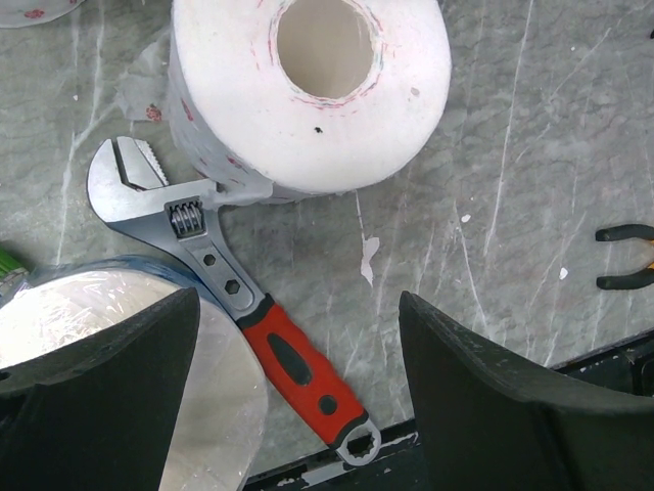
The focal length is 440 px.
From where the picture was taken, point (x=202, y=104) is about 5.9 in away.
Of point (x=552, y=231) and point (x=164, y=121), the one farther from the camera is point (x=552, y=231).
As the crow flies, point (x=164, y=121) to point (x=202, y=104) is 4.6 in.
